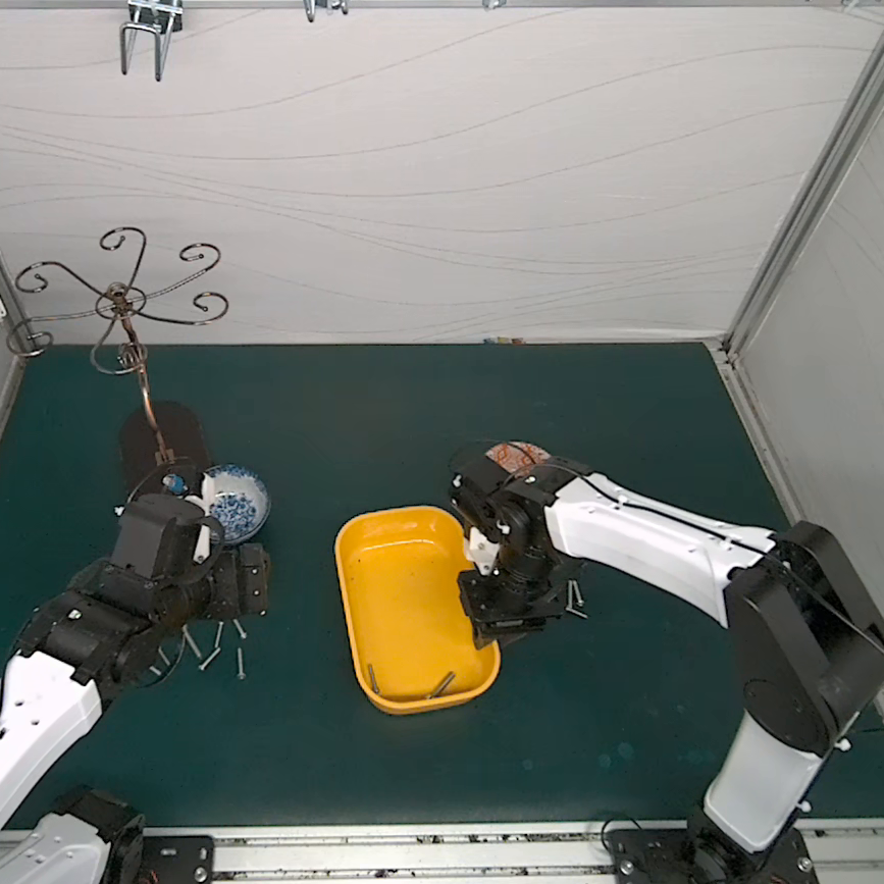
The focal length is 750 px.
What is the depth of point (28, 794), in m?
0.500
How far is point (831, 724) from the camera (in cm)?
47.5
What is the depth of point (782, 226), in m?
1.103
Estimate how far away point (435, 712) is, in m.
0.849
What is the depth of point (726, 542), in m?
0.529
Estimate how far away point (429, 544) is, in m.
0.977
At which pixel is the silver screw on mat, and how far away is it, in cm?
(217, 644), 90.6 cm
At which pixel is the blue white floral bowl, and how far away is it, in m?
(240, 501), 1.027 m
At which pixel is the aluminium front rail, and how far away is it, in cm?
(368, 872), 76.7 cm
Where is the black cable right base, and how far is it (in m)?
(613, 818), 0.779 m
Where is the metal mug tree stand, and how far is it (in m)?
(124, 304), 0.840 m
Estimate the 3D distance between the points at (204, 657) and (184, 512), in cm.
35.3
